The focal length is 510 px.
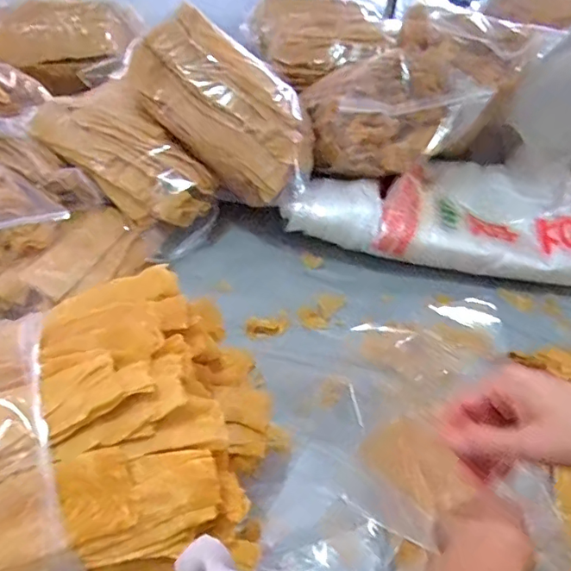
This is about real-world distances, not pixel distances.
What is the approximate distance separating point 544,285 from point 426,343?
321 mm

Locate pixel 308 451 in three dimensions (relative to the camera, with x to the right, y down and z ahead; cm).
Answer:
(3.5, 25.5, 77.7)

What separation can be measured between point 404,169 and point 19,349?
84.0cm

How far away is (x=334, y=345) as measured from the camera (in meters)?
0.92

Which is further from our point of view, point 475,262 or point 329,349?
point 475,262

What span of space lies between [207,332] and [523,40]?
97.2cm

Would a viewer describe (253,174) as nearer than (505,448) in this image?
No

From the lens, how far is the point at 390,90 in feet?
3.64

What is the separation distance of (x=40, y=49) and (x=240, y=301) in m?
0.85

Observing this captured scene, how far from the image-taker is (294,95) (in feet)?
3.47

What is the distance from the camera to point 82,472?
479 millimetres

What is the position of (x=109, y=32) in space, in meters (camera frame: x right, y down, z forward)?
(-0.457, -0.655, 1.309)

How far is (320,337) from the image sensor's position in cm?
94.1

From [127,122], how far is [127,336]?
2.137 feet

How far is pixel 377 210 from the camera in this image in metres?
1.03

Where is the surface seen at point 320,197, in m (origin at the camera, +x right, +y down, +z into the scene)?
(0.070, -0.176, 1.015)

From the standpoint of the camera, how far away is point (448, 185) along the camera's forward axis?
1.29m

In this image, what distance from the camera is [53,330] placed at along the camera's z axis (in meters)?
0.54

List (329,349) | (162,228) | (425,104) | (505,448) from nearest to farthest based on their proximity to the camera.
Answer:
(505,448)
(329,349)
(162,228)
(425,104)

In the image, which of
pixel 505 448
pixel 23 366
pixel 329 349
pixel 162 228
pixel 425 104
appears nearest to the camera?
pixel 505 448

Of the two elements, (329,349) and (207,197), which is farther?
(207,197)

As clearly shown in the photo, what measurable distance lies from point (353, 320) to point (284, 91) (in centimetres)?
49.0

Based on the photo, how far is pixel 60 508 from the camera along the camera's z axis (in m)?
0.47
